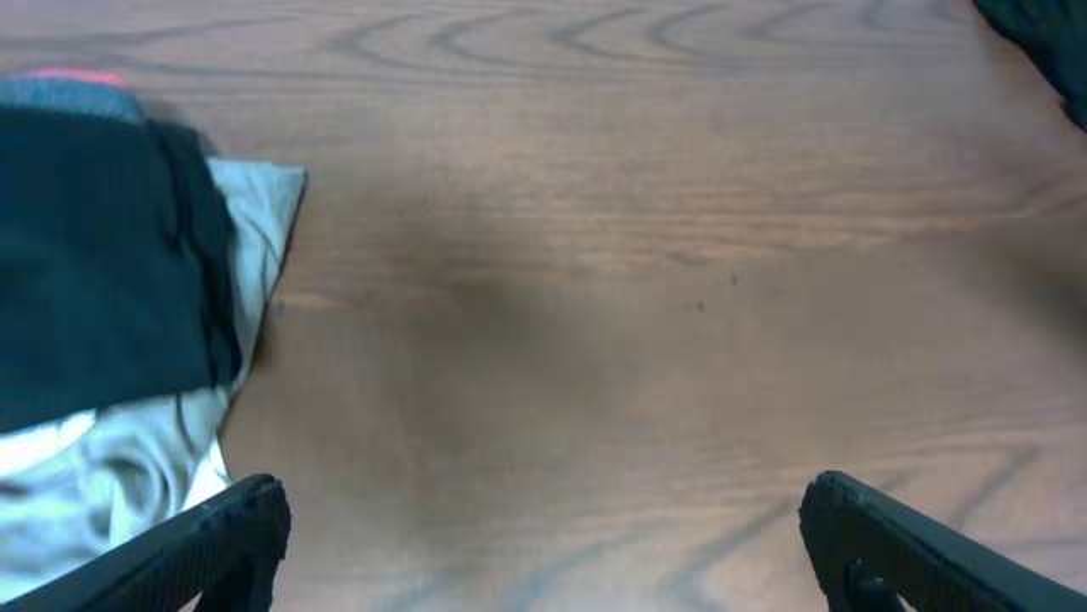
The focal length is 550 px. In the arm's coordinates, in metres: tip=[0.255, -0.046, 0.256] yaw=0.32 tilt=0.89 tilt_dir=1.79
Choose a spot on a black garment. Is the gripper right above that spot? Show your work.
Black garment: at (119, 337)
Where the gripper would land: (489, 542)
Gap right in the picture: about -0.190 m
Gap up in the picture: about 0.087 m
Picture right, in the arm's axes = (cos(yaw), sin(yaw)) = (cos(0.32), sin(0.32)) = (0.949, 0.315)
Picture up, in the arm's axes = (-sin(yaw), cos(yaw)) = (-0.315, 0.949)
Move = gap right * picture right + gap up * picture up = -0.190 * (0.949, 0.315) + 0.087 * (-0.315, 0.949) = (-0.208, 0.023) m
Target = tip + move = (0.255, -0.046) + (-0.208, 0.023) = (0.047, -0.023) m
Length of the move = sqrt((-0.208)^2 + 0.023^2) = 0.209 m
Lined up (within 0.02 m)? 0.209 >= 0.02, so no
